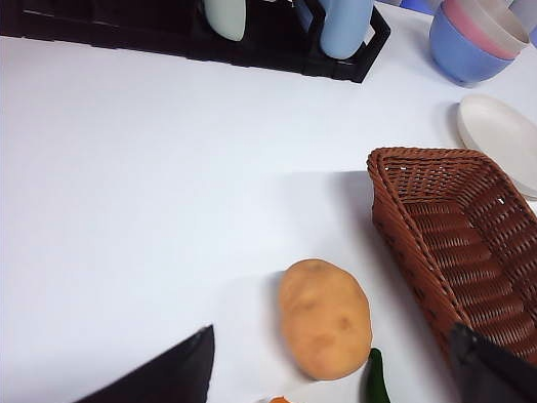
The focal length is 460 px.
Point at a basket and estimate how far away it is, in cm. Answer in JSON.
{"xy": [483, 267], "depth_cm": 48.8}
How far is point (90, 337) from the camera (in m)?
0.301
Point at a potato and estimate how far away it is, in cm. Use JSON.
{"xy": [323, 303], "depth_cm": 31.5}
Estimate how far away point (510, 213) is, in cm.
49.3
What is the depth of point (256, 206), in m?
0.428
